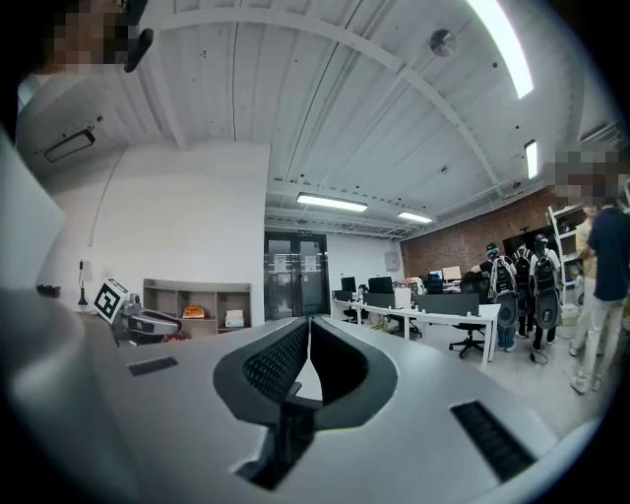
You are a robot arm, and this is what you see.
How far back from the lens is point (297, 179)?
around 2.27 m
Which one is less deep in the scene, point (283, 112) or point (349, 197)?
point (283, 112)
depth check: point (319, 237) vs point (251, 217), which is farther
point (319, 237)
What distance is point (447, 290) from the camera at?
around 2.84 m
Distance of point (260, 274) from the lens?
around 1.22 m
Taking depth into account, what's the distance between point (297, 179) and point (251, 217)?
around 1.32 m
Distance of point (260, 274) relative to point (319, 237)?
around 3.39 m
